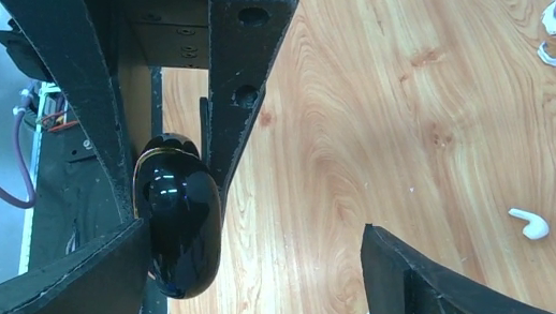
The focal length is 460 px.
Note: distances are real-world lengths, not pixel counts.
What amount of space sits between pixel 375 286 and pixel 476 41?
39.5 centimetres

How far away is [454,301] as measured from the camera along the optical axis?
8.0 centimetres

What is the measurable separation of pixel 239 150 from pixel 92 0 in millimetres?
66

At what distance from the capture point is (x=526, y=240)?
1.192ft

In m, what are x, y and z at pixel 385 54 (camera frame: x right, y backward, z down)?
(0.109, -0.473, -0.104)

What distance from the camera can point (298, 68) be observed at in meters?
0.493

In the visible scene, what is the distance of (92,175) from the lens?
19.58 inches

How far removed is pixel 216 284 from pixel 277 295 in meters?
0.059

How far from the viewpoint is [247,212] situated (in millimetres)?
435

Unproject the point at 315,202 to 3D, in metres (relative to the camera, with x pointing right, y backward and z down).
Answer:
(0.034, -0.423, 0.042)

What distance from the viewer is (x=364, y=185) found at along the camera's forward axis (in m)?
0.418

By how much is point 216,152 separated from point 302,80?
1.118 ft

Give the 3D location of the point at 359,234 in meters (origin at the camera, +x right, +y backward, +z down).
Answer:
(0.070, -0.399, 0.067)

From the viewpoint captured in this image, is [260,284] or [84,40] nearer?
[84,40]

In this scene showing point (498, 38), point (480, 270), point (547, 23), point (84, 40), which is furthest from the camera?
point (498, 38)

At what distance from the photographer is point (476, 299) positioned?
8.2 cm

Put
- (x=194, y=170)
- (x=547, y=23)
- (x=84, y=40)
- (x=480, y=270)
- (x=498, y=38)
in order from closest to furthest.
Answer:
(x=84, y=40) → (x=194, y=170) → (x=480, y=270) → (x=547, y=23) → (x=498, y=38)

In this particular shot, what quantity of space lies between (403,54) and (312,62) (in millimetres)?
92

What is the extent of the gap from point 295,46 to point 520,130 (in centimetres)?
23.8

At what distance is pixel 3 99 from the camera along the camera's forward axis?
1.919 feet

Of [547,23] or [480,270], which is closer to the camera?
[480,270]

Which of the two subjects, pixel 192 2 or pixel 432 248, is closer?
pixel 192 2

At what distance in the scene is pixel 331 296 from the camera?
383 mm
